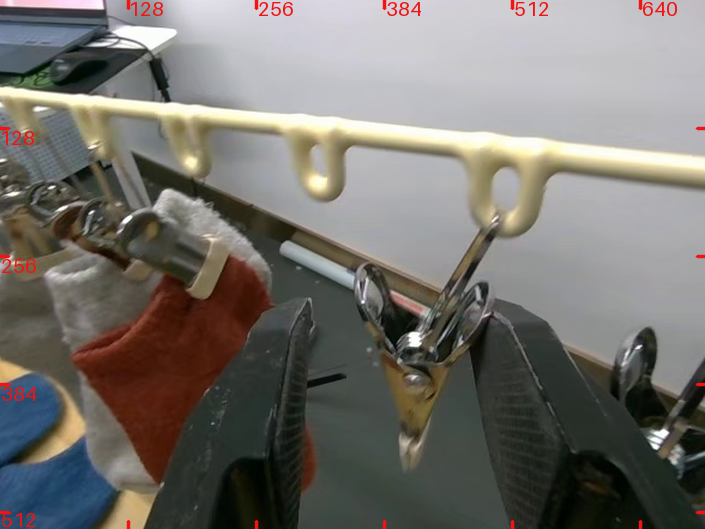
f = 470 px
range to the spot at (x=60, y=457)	11.9 inches.
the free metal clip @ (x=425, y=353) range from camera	3.5 inches.
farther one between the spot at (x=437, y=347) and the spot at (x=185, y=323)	The spot at (x=185, y=323).
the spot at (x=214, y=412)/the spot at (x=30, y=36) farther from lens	The spot at (x=30, y=36).
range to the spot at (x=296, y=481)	2.8 inches.
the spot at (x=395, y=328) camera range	3.8 inches.
